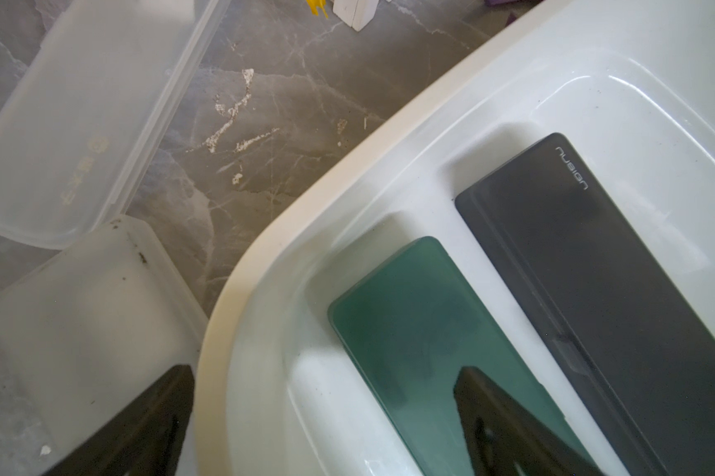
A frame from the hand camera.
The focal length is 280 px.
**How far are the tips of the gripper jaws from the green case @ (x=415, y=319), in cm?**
Distance is 6.6 centimeters.

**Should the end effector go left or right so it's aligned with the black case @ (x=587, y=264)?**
The answer is right.

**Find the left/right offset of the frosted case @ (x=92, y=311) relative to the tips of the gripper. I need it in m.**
From here, 0.104 meters to the left.

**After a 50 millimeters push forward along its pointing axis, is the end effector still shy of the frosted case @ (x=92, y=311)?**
No

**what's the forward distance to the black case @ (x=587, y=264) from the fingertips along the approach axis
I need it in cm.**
The black case @ (x=587, y=264) is 6.5 centimeters ahead.

